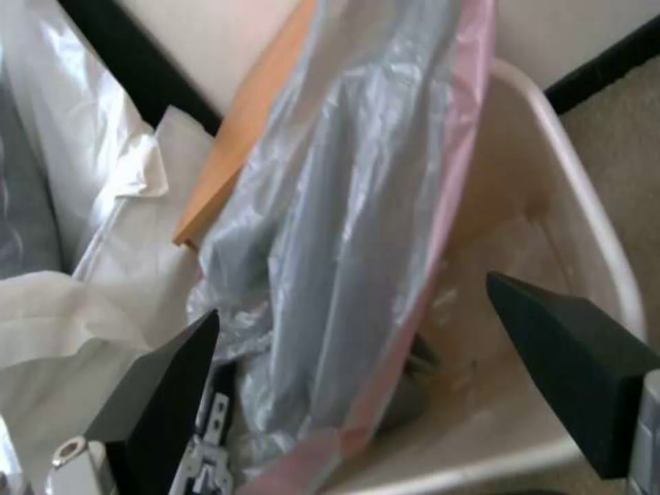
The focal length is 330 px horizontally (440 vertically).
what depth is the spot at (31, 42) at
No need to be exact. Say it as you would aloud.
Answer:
five hundred eighty-two millimetres
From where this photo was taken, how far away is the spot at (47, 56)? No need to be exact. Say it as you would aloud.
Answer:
five hundred ninety-one millimetres
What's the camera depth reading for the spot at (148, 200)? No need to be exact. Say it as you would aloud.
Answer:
five hundred ninety-eight millimetres
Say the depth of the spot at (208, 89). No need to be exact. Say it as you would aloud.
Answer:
seven hundred fifty-one millimetres
